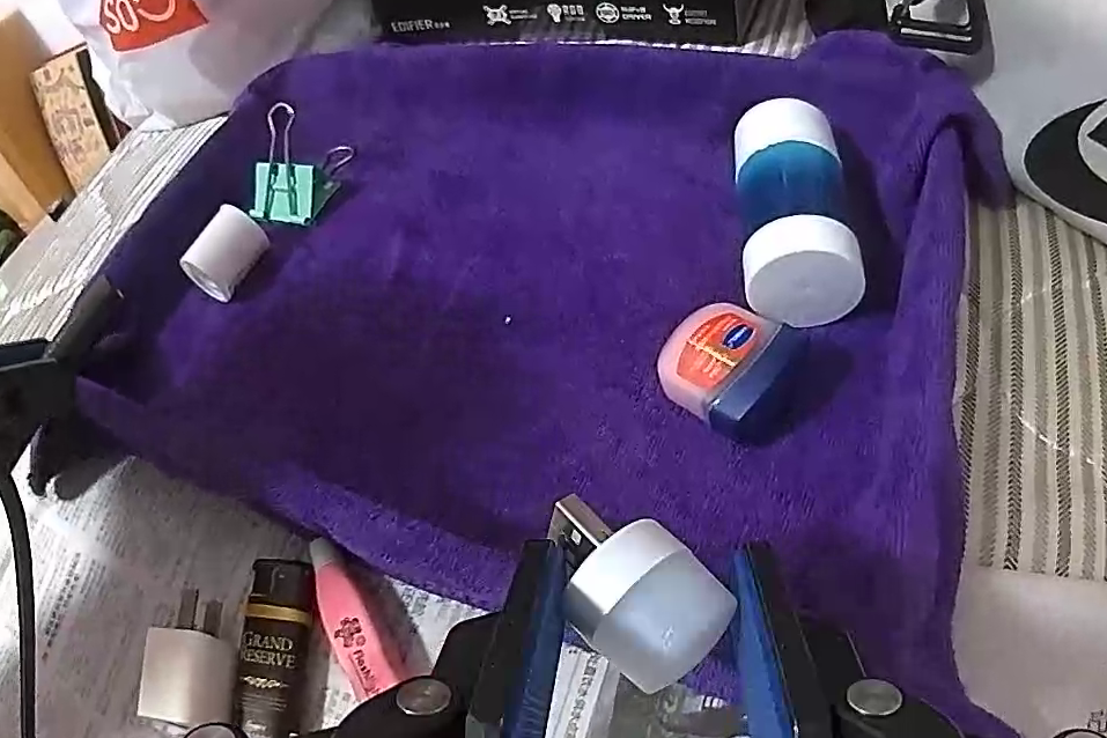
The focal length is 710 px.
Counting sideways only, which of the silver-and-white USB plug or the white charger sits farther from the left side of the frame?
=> the silver-and-white USB plug
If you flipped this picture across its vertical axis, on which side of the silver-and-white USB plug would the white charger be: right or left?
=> right
